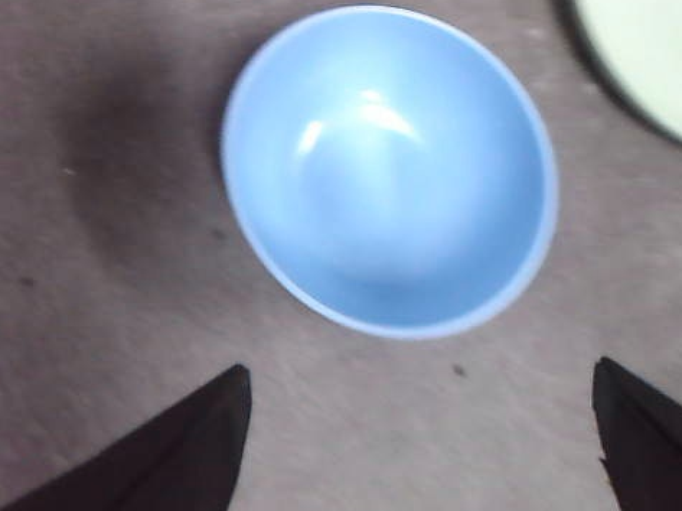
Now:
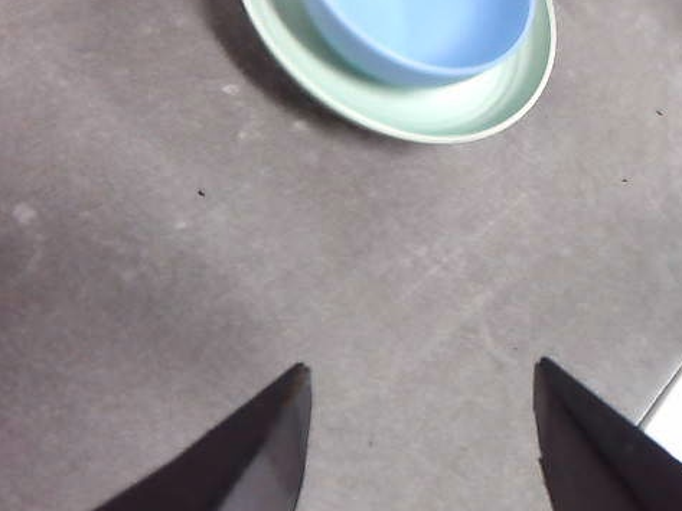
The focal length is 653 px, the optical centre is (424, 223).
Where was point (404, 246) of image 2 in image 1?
[665, 243]
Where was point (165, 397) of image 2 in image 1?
hidden
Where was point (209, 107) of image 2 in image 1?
[513, 48]
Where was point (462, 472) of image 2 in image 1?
hidden
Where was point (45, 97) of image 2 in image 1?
out of view
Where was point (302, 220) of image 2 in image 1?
[574, 187]
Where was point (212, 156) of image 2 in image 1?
hidden
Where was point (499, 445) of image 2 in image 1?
out of view
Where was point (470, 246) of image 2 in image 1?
out of view
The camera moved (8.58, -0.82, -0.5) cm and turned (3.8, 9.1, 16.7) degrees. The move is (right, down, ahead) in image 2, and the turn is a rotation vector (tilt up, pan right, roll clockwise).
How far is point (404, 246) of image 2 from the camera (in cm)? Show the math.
Same point in image 1: (665, 243)
Lens distortion: small
Corrected for the turn = (665, 243) rotated by (-3.8, -9.1, -16.7) degrees = (556, 232)
Parallax in x = 556 - 404 = 152 px
Pixels from centre = 556 - 424 = 132 px
Depth = (focal length * move right - pixels from centre * move ahead) / parallax = (653 * 8.58 - 132 * (-0.5)) / 152 = (5602.74 - (-66)) / 152 = 5668.74 / 152 = 37.3 cm
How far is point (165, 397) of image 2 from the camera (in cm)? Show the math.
Same point in image 1: hidden, so can't triangulate
Estimated depth ≈ 29.7 cm
